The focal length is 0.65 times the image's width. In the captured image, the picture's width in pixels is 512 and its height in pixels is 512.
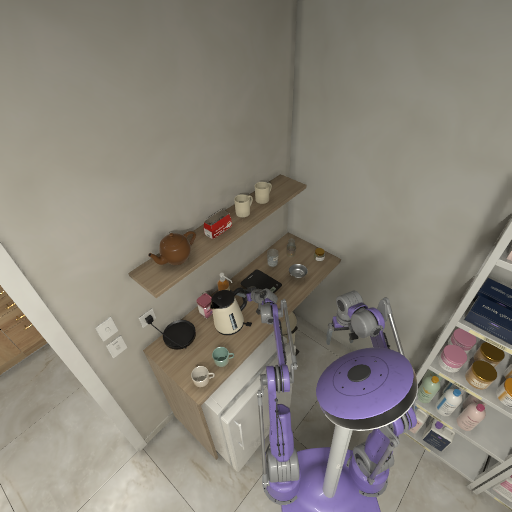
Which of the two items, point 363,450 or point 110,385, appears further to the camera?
point 110,385

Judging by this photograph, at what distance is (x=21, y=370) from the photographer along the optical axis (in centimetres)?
274.6

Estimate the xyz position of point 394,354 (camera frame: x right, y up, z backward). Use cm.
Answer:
(35.3, -25.1, -86.5)

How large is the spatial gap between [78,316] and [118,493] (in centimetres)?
141.6

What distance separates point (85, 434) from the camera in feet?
7.796

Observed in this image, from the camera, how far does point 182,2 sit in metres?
1.169

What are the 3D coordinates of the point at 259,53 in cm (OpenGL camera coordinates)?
(1.6, 91.8, -153.9)

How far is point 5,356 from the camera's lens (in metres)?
2.603

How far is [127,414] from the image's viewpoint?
2.006 metres

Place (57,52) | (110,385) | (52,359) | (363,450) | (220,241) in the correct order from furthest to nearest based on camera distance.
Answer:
(52,359), (110,385), (220,241), (363,450), (57,52)

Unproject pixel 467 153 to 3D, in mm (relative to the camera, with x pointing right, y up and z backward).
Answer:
(899, 436, -1443)

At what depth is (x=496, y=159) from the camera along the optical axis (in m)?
1.384

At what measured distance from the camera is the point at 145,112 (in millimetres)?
1245

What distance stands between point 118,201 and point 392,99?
1.267m

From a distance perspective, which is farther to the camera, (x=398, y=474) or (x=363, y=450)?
(x=398, y=474)

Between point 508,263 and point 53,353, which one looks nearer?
point 508,263

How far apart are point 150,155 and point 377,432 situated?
1.311 metres

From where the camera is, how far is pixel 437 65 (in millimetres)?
1346

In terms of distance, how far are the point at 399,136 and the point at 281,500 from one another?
1.651 metres

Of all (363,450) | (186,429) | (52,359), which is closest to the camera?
(363,450)

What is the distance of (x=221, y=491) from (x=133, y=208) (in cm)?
183.0

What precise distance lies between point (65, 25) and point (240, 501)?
2456 mm

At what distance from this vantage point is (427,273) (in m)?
1.901
